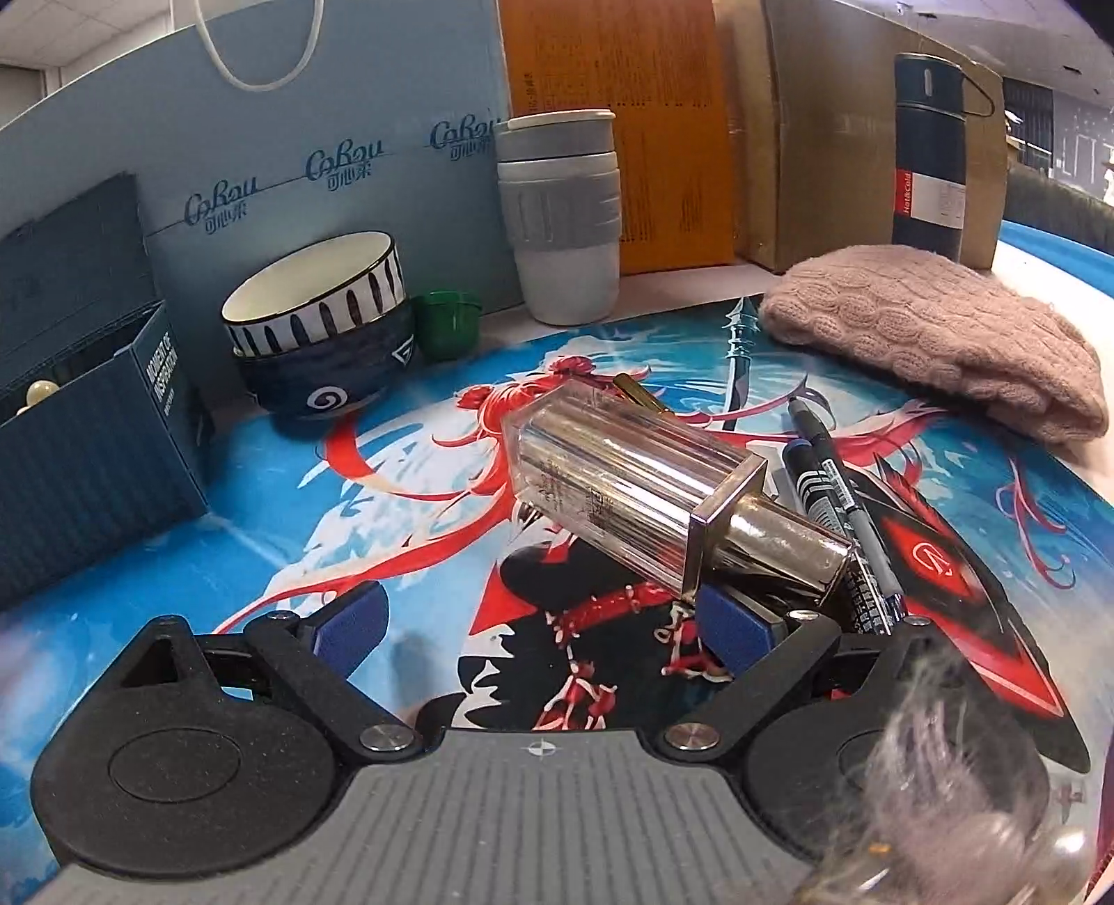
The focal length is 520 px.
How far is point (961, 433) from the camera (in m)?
0.206
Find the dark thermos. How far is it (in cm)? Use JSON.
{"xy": [930, 147], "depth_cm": 25.8}
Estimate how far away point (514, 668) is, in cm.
14.8
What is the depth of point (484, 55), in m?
0.278
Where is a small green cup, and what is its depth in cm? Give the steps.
Position in the image: (446, 321)
Edges: (445, 290), (452, 361)
Span in the image = sqrt((452 - 445)^2 + (361 - 290)^2) = 71 px
Physical span: about 4.5 cm
Depth = focal length * physical span / span in the image = 520 * 4.5 / 71 = 33.0 cm
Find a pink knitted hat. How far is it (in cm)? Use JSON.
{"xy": [940, 335], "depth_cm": 21.2}
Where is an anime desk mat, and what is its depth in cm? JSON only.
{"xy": [432, 551], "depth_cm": 19.1}
